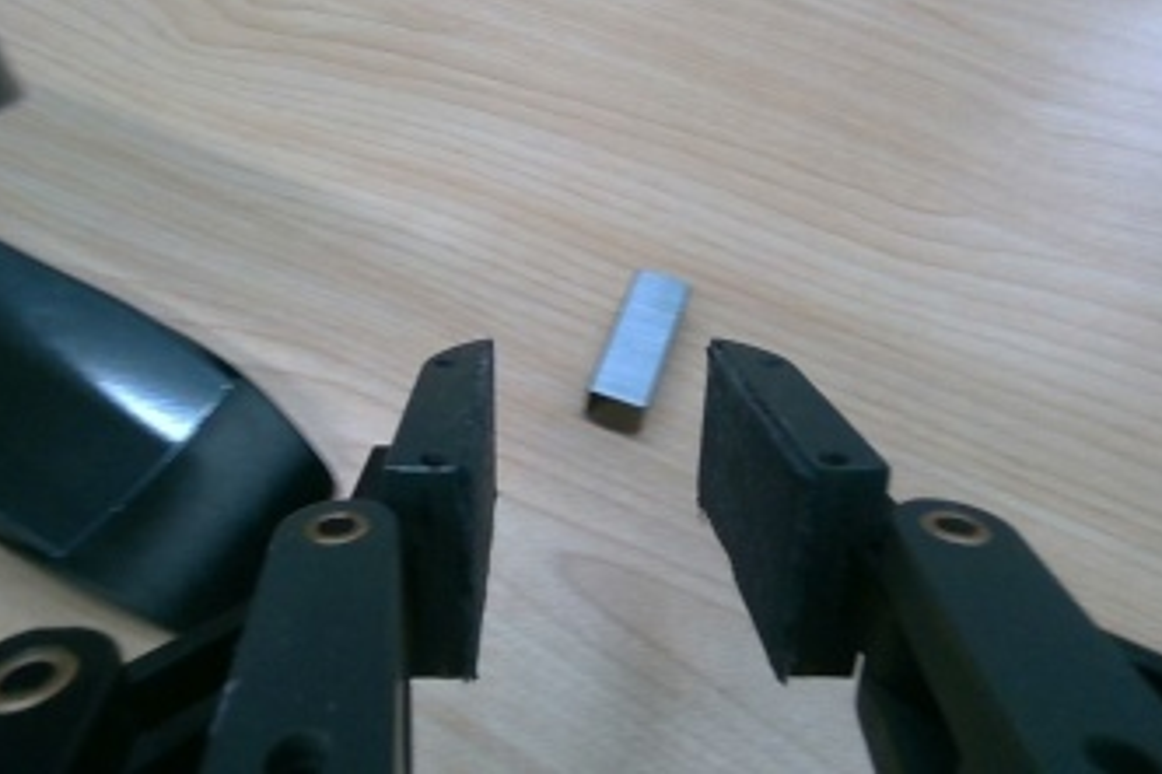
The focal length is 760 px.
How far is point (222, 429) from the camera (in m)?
0.142
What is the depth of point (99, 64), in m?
0.226
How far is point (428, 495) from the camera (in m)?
0.074
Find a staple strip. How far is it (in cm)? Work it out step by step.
Location: (635, 348)
Edges: (609, 424), (664, 273)
Apparent span = √((664 - 609)² + (424 - 273)²) = 161 px
True span ≈ 3.6 cm
Depth = focal length · true span / apparent span = 760 · 3.6 / 161 = 17.0 cm
